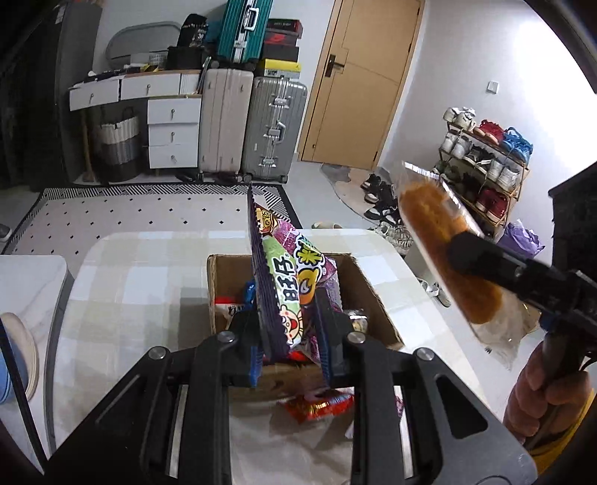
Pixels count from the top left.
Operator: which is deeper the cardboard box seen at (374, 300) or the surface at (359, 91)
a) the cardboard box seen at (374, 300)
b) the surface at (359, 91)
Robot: b) the surface at (359, 91)
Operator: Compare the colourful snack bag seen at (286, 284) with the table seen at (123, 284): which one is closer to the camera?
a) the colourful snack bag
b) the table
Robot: a) the colourful snack bag
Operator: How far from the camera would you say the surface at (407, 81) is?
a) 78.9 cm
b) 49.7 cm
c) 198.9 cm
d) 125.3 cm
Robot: c) 198.9 cm
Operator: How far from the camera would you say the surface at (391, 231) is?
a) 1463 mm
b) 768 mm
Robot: a) 1463 mm
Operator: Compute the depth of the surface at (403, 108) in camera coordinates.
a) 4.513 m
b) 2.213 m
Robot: b) 2.213 m
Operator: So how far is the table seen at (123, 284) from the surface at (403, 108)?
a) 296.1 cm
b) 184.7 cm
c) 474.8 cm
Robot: a) 296.1 cm
